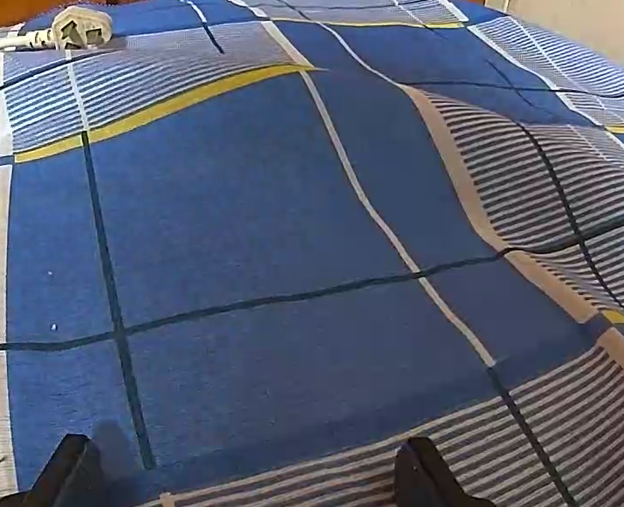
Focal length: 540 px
camera range to point (461, 221)	20 cm.
measured distance point (608, 86) to point (461, 221)	27 cm.
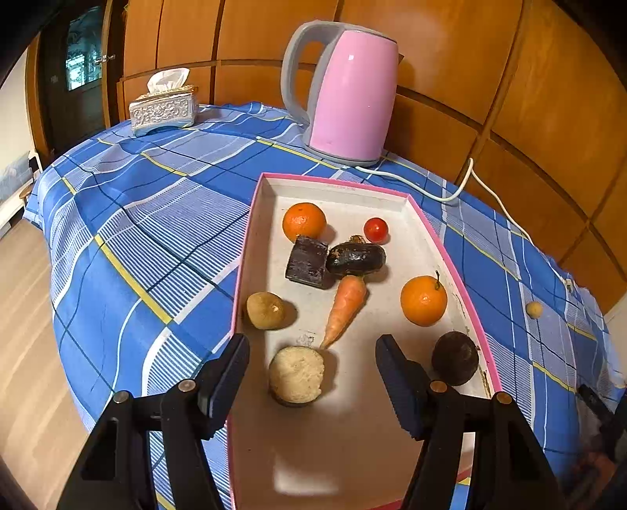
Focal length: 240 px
camera range to point (473, 267)	27 cm.
measured distance point (473, 267) to point (202, 266)	32 cm.
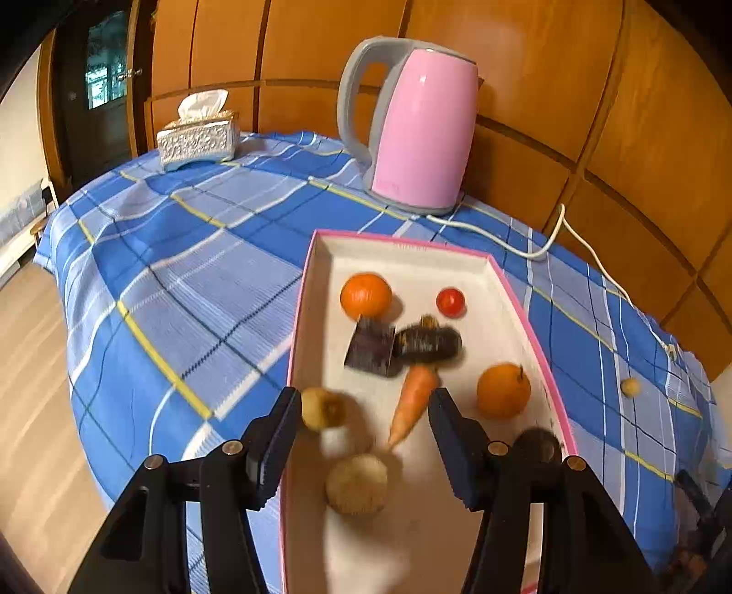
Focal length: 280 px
camera range to point (178, 450)	14 cm.
measured distance point (397, 121) to point (524, 155)	27 cm.
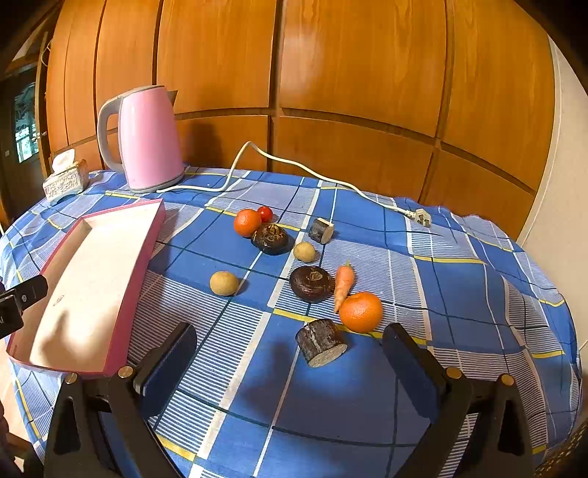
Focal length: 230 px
camera range to point (321, 88)	38 cm.
measured distance point (299, 316) to point (374, 321)	7 cm.
